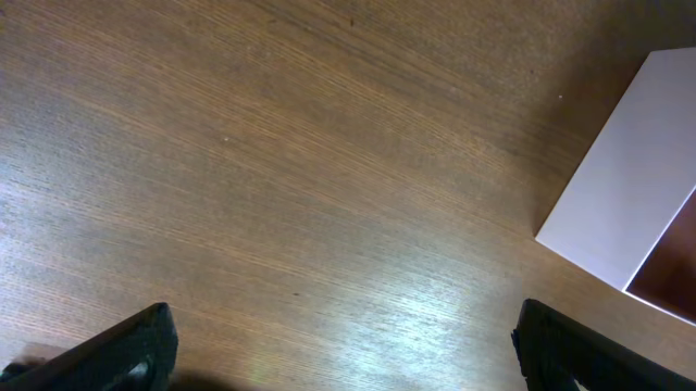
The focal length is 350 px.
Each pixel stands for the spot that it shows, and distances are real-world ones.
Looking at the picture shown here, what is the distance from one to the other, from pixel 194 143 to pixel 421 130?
17.3 centimetres

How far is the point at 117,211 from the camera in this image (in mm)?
257

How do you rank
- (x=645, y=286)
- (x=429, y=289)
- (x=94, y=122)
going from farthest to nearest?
(x=645, y=286), (x=429, y=289), (x=94, y=122)

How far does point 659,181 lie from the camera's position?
25.5 centimetres

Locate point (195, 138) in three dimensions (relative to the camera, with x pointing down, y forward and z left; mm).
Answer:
(-42, 252, 110)

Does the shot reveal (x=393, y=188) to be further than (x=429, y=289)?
No

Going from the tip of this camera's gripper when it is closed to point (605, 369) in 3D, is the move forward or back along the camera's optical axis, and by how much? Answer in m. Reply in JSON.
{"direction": "back", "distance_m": 0.031}

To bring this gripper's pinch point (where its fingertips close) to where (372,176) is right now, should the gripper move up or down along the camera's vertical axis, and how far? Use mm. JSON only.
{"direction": "up", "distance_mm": 50}

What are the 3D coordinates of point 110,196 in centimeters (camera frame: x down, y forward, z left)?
(0.0, 25.3, 17.2)

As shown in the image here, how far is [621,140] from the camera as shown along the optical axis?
0.294 meters

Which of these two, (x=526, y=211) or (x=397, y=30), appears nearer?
(x=397, y=30)

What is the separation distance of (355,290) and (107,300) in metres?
0.200

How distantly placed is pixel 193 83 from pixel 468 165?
0.732 feet

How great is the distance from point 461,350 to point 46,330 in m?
0.367

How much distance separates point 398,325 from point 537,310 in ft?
0.879

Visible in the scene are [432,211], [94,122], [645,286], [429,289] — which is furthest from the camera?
[645,286]

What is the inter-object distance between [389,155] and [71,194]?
0.769 ft

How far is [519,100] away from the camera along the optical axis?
0.293 meters

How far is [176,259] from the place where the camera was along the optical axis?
0.276m

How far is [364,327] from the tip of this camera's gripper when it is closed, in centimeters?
25.1

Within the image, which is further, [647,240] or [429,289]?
[429,289]

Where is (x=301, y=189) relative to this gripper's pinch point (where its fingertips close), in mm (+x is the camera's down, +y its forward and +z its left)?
(-39, 183, 36)

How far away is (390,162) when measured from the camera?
0.940ft

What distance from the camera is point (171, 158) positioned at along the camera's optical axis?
253 millimetres

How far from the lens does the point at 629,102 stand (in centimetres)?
30.1

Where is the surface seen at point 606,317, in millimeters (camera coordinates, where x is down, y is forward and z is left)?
(135, 390, -287)

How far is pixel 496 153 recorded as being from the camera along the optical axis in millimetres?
303
